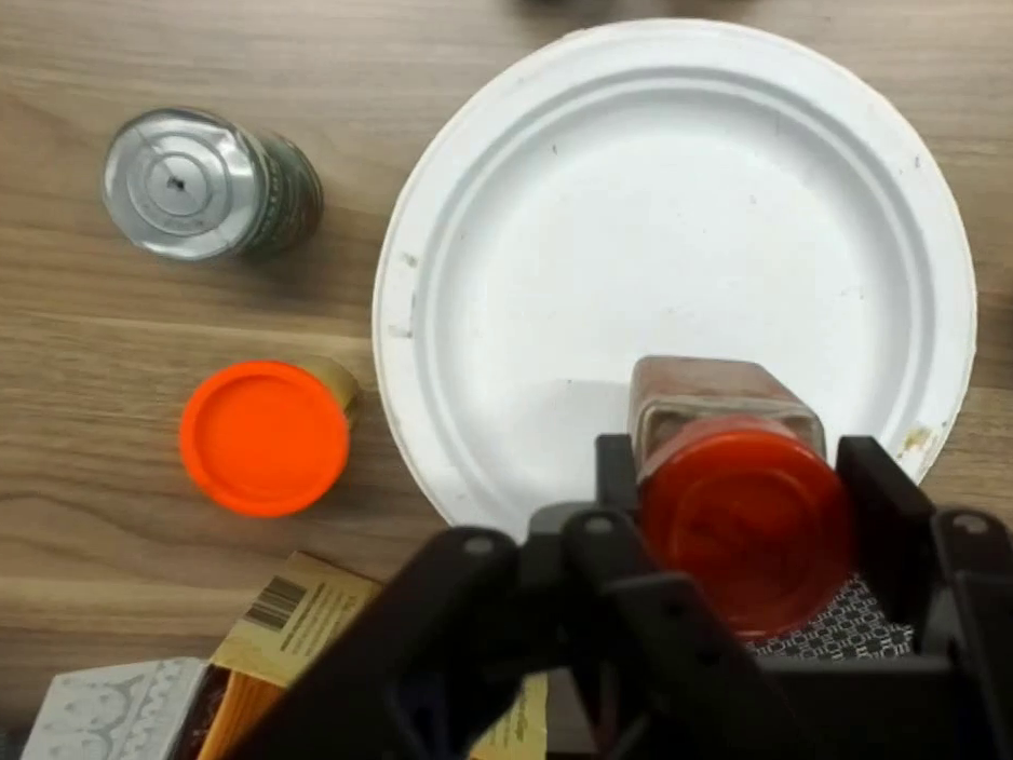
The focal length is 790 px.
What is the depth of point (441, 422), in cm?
29.4
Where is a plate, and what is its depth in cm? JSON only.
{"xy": [674, 200], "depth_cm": 29.7}
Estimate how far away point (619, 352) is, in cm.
30.7
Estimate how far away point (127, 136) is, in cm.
22.4
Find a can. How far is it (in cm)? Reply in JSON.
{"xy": [208, 186], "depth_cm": 22.7}
